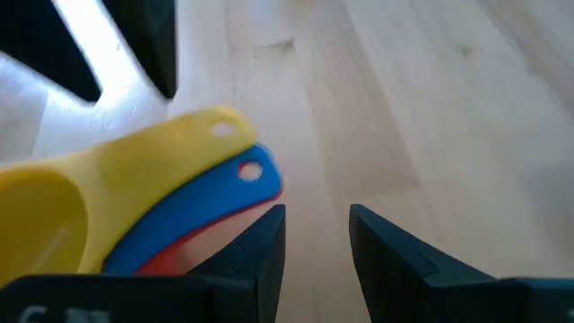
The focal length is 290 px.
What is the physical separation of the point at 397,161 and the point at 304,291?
8.4 cm

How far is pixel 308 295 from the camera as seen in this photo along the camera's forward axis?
0.134m

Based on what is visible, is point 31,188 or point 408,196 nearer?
point 31,188

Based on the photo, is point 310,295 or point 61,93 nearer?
point 310,295

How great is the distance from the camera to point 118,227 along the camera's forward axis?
0.098 meters

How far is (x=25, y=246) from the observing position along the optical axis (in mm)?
119

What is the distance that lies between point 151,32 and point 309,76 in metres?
0.117

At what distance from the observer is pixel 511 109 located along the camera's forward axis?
167 mm

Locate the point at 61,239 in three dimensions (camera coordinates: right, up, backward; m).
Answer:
(-0.099, -0.032, -0.124)

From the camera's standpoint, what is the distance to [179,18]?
0.241 m

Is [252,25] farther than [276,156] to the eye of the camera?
Yes

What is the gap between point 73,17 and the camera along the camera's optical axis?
261 mm

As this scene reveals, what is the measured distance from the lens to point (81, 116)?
20.4cm

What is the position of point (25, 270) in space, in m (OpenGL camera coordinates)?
(-0.109, -0.044, -0.119)

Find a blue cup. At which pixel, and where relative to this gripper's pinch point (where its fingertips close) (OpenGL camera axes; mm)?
(193, 212), offset (-45, 2, 6)

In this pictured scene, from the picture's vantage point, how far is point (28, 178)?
0.110 m

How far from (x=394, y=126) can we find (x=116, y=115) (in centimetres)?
18.4

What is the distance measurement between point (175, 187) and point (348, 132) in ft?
0.344
